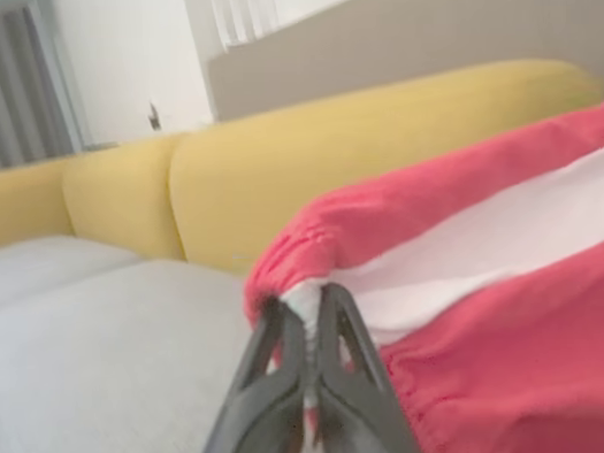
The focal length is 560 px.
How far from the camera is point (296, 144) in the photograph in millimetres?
1075

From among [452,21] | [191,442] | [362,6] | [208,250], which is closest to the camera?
[191,442]

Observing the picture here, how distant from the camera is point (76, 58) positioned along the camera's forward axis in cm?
285.9

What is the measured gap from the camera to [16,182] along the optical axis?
2.468 meters

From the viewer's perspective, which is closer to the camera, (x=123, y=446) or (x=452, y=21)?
(x=123, y=446)

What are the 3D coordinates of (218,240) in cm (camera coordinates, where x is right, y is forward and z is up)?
(-21.2, 142.3, -3.8)

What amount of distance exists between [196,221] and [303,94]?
1.435ft

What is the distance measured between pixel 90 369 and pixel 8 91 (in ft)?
9.569

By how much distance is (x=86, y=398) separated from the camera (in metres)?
0.743

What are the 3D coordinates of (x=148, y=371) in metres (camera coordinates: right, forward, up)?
(-0.212, 0.770, -0.202)

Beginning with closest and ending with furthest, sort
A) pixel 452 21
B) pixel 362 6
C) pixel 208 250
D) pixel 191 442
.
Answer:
pixel 191 442
pixel 452 21
pixel 362 6
pixel 208 250

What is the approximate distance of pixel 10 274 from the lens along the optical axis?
1.719m

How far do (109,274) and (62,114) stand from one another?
229.2cm

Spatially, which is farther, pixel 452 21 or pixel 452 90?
pixel 452 21

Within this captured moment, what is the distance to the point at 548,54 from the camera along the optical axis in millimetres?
944

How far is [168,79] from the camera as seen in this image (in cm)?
208.4

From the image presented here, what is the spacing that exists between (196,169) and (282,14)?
72.5 centimetres

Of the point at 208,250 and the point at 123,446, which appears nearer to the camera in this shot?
the point at 123,446

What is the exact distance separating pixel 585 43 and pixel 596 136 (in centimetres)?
82.3

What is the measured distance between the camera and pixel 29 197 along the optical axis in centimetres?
248.3

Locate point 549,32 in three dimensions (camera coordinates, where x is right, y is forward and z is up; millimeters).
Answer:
(407, 936, 319)

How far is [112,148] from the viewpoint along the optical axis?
2101 mm

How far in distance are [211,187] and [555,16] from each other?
82.8cm
